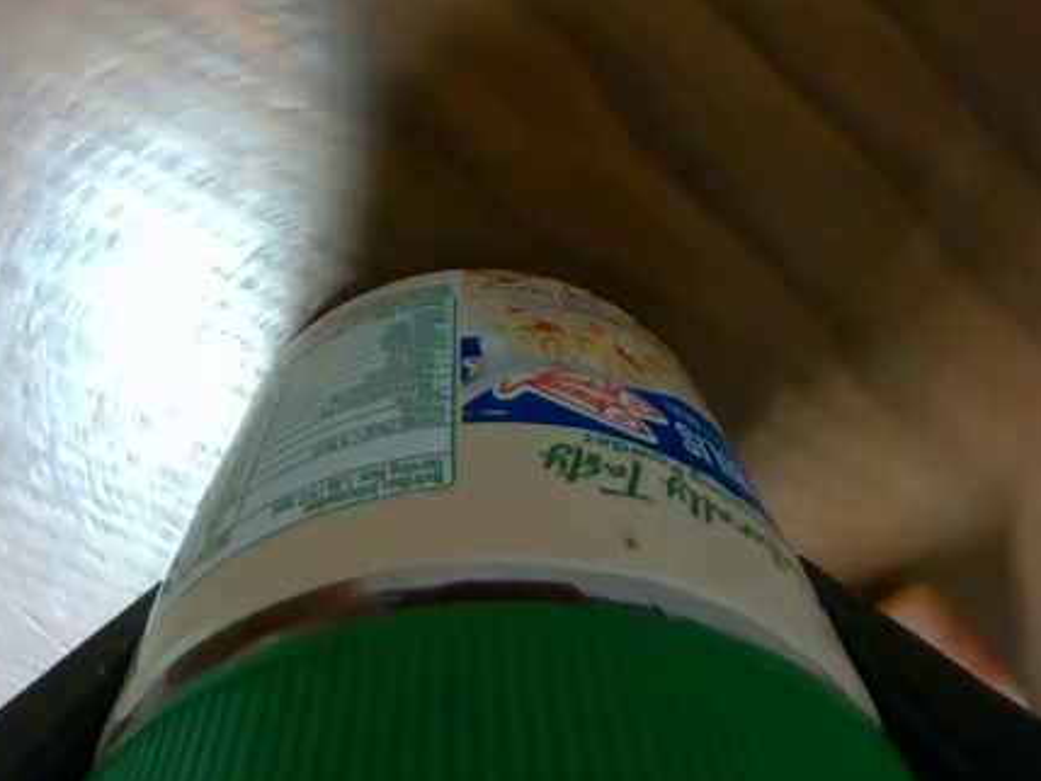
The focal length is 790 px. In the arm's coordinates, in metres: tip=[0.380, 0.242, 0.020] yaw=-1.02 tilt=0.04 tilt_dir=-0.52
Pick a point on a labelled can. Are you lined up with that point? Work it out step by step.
Labelled can: pixel (486, 597)
Going straight down, the gripper lands at: (460, 500)
Gap right in the picture ≈ 0.001 m
Gap up in the picture ≈ 0.032 m, ignoring height (the point only appears below the landing spot because of the viewpoint)
Picture right, in the arm's axes = (cos(yaw), sin(yaw)) = (cos(-1.02), sin(-1.02)) = (0.523, -0.852)
Picture up, in the arm's axes = (-sin(yaw), cos(yaw)) = (0.852, 0.523)
Move = gap right × picture right + gap up × picture up = 0.001 × (0.523, -0.852) + 0.032 × (0.852, 0.523) = (0.028, 0.016) m
Target = tip + move = (0.380, 0.242) + (0.028, 0.016) = (0.408, 0.258) m
Length of the move = √(0.028² + 0.016²) = 0.032 m
Lined up (within 0.02 m)? 0.032 ≥ 0.02, so no
